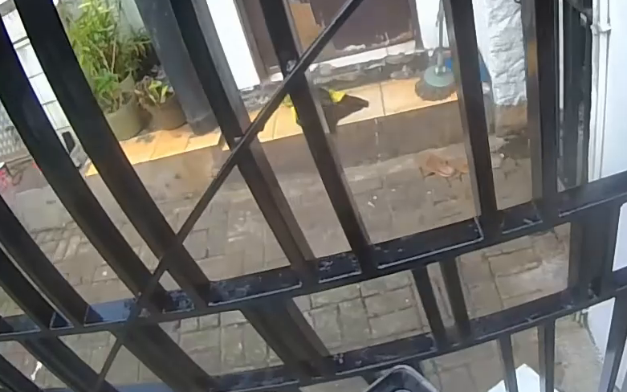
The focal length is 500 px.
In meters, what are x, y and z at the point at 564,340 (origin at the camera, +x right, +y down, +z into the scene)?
(0.861, 0.559, 1.583)

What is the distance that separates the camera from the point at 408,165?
2647 millimetres

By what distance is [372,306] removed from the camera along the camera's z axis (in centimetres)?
199.8

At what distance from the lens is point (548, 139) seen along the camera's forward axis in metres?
0.411

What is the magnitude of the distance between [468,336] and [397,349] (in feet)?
0.387

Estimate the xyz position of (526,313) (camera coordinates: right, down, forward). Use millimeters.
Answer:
(282, 171, 626)

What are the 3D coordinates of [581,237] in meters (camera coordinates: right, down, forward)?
(0.329, 0.061, 0.552)

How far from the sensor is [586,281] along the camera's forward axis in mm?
579

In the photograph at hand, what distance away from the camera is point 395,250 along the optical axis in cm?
53.0

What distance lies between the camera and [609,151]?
105.2 cm

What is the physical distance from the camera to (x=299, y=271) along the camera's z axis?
20.35 inches

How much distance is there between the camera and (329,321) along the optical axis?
203.5 centimetres

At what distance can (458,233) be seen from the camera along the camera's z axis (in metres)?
0.517
